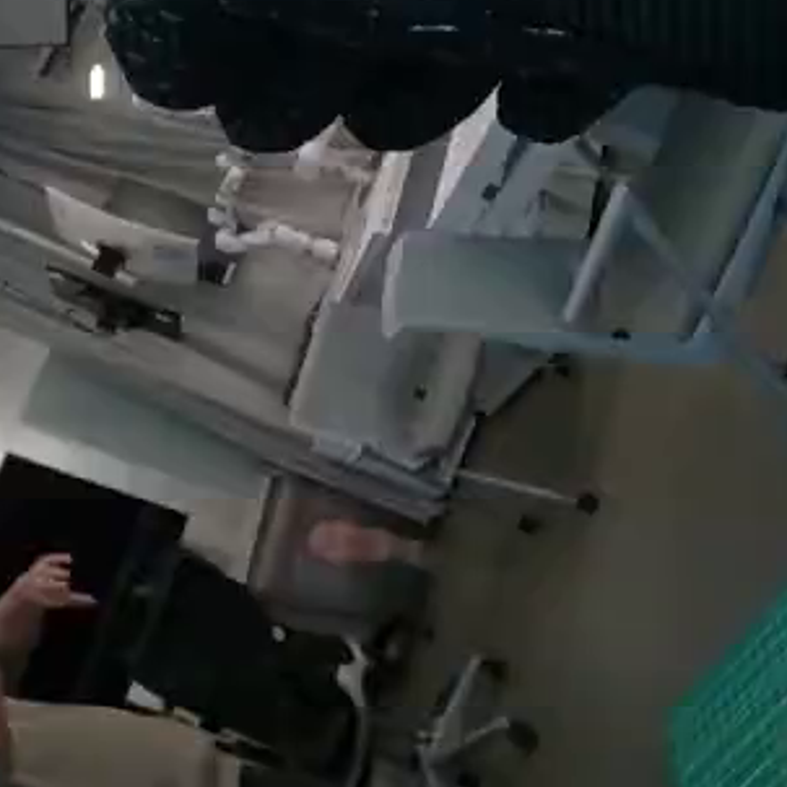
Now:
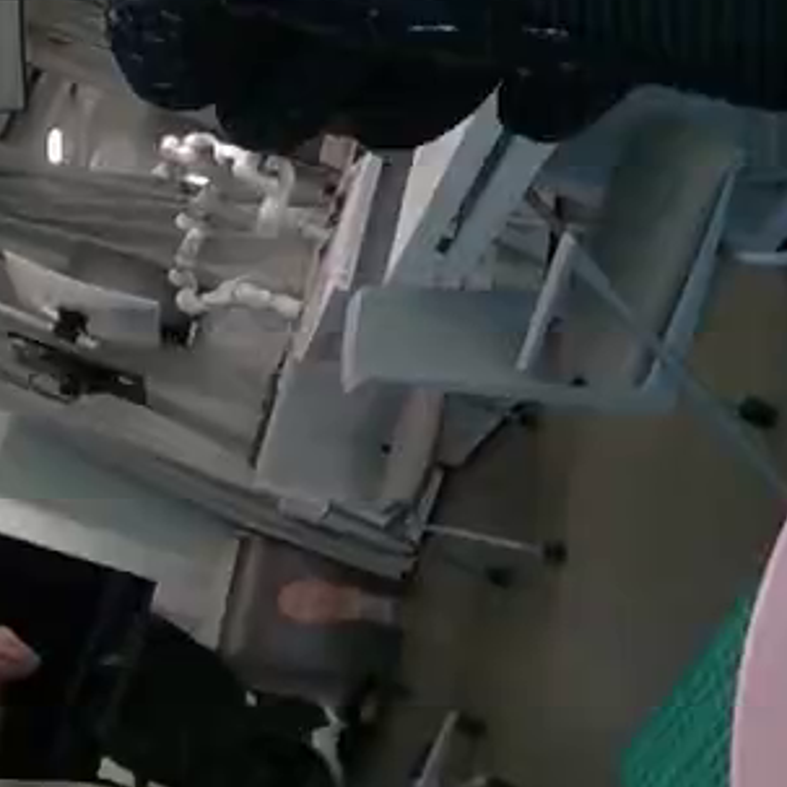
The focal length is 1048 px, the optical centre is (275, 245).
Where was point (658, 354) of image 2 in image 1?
[707, 310]
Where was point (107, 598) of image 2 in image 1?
[139, 530]
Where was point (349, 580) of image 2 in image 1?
[378, 522]
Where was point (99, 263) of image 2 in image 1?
[140, 200]
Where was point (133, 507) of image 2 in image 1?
[167, 443]
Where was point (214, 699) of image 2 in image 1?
[244, 633]
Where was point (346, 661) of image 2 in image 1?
[374, 600]
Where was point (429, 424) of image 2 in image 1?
[465, 372]
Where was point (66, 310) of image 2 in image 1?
[105, 246]
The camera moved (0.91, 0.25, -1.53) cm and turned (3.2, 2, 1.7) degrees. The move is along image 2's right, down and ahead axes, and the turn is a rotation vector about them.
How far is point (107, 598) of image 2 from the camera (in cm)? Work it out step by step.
Match in image 1: (139, 530)
Lens distortion: small
Without the rotation = (139, 530) rotated by (-3.2, -2, -1.7) degrees = (109, 600)
Parallax in x = 109 − 107 = 2 px, too small to triangulate
Depth ≈ 388.9 cm
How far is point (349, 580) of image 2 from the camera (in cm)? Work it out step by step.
Match in image 1: (378, 522)
Lens distortion: small
Without the rotation = (378, 522) rotated by (-3.2, -2, -1.7) degrees = (352, 582)
Parallax in x = 352 − 349 = 3 px, too small to triangulate
Depth ≈ 405.6 cm
